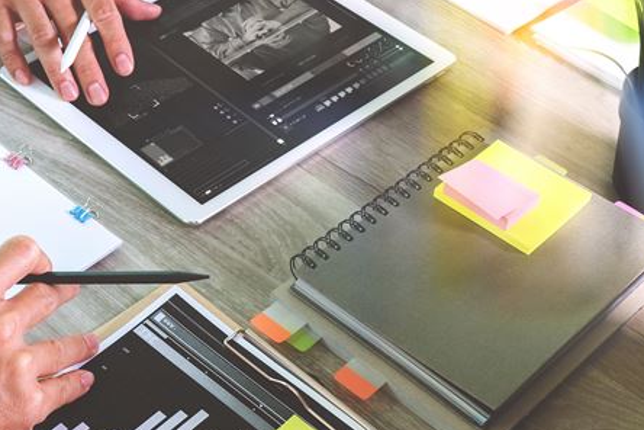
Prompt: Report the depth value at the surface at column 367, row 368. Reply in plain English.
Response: Roughly 109.8 cm.

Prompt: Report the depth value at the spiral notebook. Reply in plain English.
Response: Roughly 111.9 cm.

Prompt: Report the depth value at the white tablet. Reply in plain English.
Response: Roughly 129.2 cm.

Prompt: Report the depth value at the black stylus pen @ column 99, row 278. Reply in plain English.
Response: Roughly 103.7 cm.

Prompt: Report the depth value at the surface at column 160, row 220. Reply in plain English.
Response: Roughly 120.1 cm.

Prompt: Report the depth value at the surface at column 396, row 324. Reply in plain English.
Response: Roughly 109.6 cm.

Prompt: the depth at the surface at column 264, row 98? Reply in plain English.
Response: The surface at column 264, row 98 sits about 128.3 cm away.

